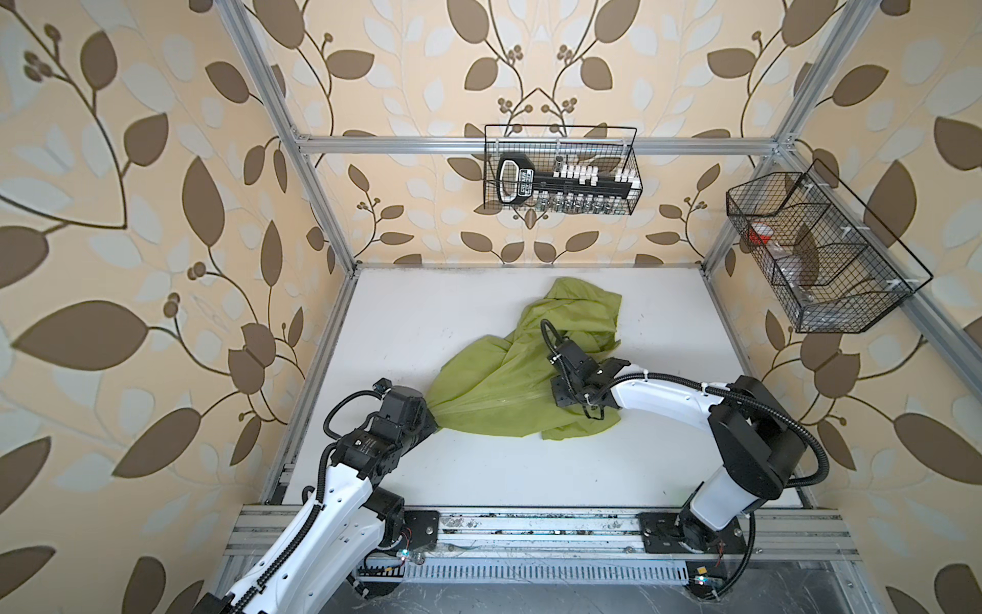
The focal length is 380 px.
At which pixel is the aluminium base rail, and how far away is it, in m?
(465, 534), 0.768 m
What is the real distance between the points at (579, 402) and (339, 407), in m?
0.466
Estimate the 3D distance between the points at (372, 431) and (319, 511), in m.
0.147
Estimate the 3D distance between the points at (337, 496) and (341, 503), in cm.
1.1
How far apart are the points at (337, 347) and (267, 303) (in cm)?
23.4
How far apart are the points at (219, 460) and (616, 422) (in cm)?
80.8
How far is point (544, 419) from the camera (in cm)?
87.4
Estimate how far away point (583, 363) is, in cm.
71.4
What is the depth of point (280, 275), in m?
0.910
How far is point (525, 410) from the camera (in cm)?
87.6
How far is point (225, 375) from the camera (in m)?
0.737
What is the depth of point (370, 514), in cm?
64.1
